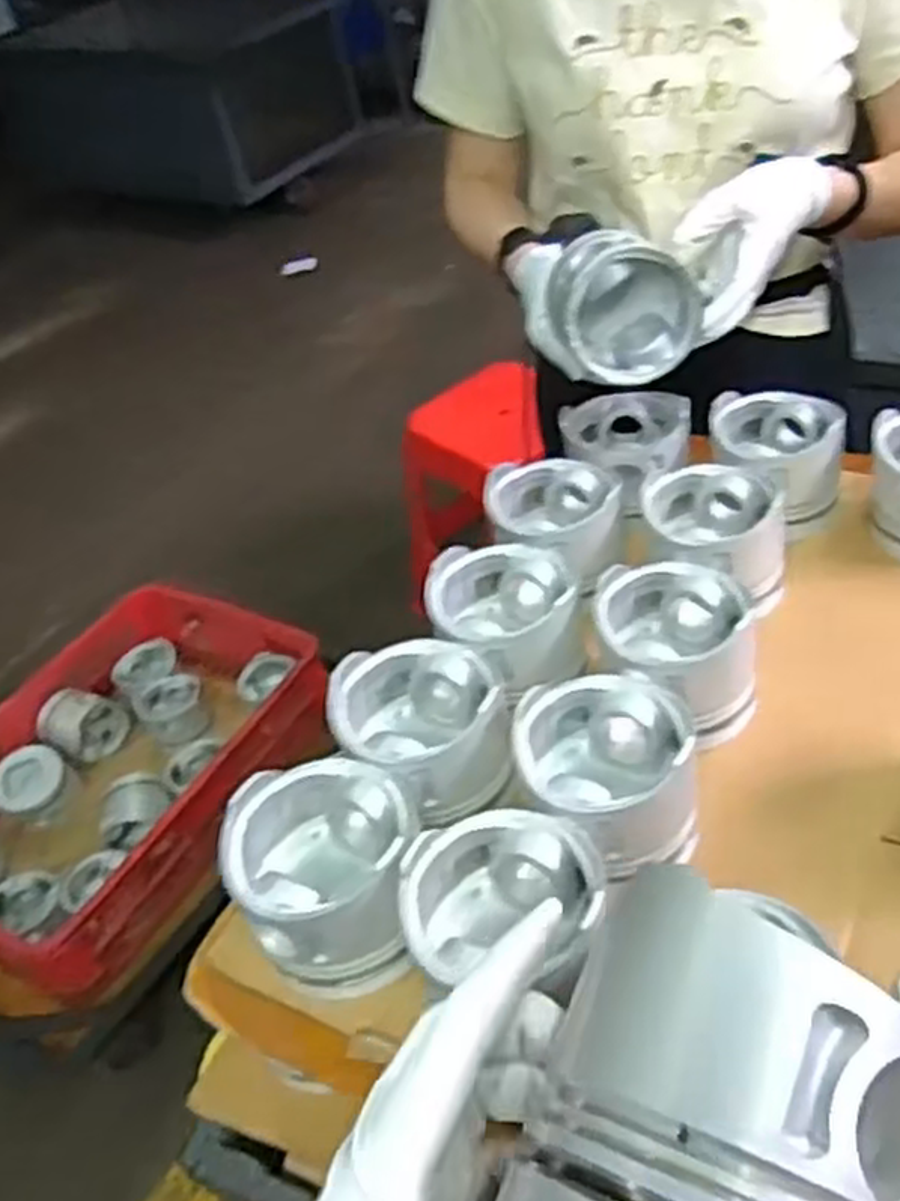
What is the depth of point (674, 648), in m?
0.665
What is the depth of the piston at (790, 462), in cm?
88.2
